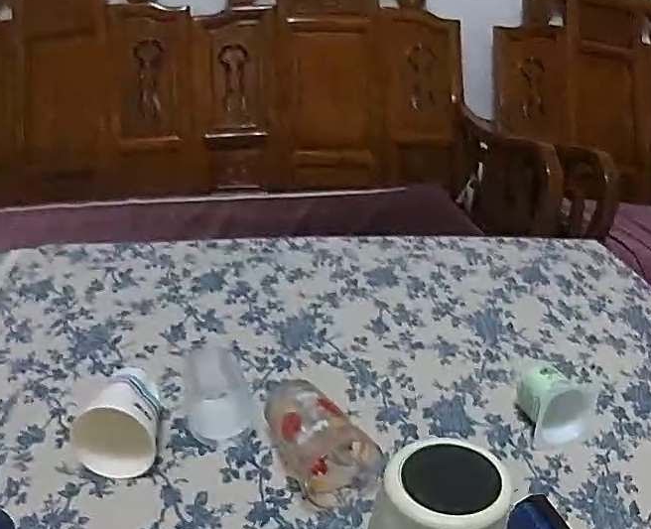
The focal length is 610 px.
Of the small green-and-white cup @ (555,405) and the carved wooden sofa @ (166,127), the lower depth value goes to the small green-and-white cup.
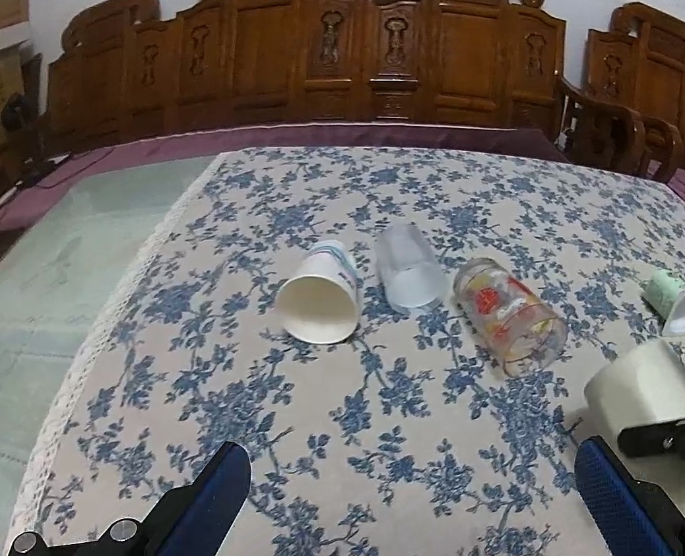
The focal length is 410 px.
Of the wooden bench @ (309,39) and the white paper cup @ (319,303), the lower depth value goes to the white paper cup.
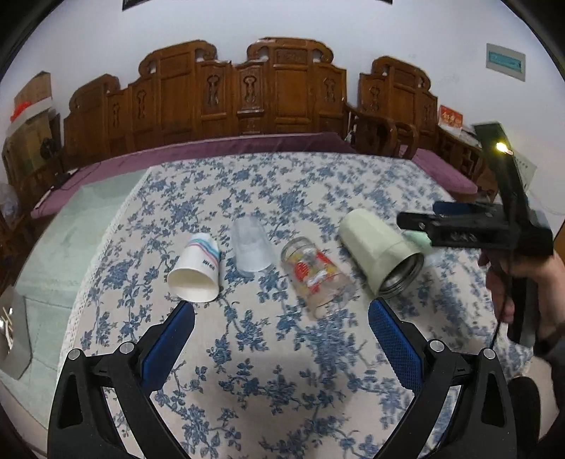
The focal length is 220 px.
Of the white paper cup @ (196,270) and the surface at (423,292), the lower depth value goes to the white paper cup @ (196,270).
